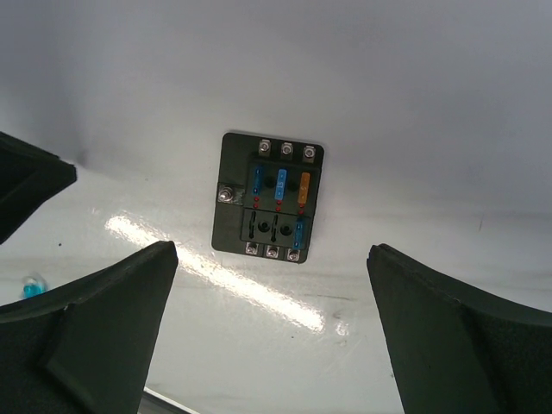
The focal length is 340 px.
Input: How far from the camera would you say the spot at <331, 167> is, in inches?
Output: about 9.4 inches
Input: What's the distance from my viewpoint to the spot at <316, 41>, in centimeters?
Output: about 22.4 centimeters
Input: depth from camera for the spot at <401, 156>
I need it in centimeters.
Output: about 23.5 centimeters
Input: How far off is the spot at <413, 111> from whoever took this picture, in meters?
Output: about 0.228 meters
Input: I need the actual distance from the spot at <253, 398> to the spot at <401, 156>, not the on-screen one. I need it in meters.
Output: about 0.225 meters
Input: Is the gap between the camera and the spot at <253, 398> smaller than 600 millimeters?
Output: yep
